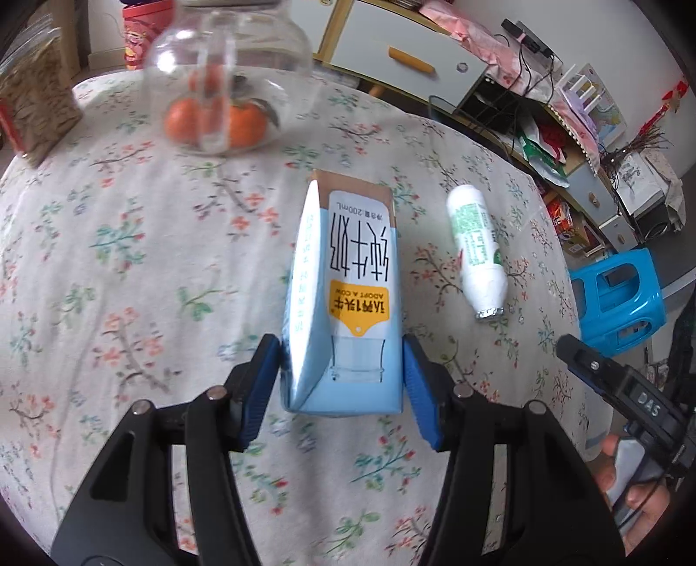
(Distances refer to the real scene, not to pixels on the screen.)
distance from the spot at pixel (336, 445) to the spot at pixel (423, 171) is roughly 23.5 centimeters
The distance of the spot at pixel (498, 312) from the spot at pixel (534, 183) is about 32.7 centimeters.
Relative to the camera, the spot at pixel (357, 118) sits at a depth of 23.4 centimeters.
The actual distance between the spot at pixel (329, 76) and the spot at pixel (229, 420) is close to 75.4 centimeters.
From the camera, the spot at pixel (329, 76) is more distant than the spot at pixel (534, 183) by 22.8 centimeters.
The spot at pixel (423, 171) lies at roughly 23.4 centimeters from the camera.
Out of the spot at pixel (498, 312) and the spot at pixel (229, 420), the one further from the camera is the spot at pixel (498, 312).
